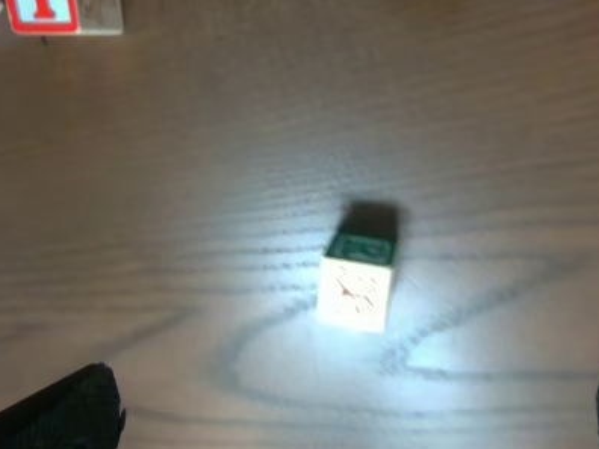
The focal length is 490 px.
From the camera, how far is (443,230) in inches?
8.50

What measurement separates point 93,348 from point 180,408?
61 mm

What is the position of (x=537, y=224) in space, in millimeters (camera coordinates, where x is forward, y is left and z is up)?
(204, -104, 0)

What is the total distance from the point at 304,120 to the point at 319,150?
1.5cm

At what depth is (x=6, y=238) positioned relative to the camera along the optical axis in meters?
0.28

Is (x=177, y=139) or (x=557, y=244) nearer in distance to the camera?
(x=557, y=244)

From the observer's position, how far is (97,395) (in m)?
0.09

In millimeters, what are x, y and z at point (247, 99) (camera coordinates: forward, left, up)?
(219, 22, 55)

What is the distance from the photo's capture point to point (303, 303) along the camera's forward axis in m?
0.25

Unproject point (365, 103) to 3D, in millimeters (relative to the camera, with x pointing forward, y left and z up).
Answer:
(206, -28, 51)

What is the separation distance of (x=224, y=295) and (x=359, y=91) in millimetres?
124

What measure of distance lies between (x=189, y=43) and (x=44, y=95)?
8.0cm

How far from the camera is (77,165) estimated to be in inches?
9.98

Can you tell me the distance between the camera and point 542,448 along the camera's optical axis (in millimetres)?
241

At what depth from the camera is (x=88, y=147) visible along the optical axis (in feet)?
0.81

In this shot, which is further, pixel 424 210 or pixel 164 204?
pixel 164 204

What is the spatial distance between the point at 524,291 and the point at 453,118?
8.6 centimetres

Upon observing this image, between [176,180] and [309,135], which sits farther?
[176,180]

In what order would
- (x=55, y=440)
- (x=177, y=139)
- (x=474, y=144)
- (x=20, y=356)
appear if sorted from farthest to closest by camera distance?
(x=20, y=356) → (x=177, y=139) → (x=474, y=144) → (x=55, y=440)

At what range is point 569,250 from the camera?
0.668ft

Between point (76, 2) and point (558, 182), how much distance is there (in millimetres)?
204

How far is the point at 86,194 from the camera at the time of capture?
0.26 meters

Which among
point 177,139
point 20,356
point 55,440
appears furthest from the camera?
point 20,356
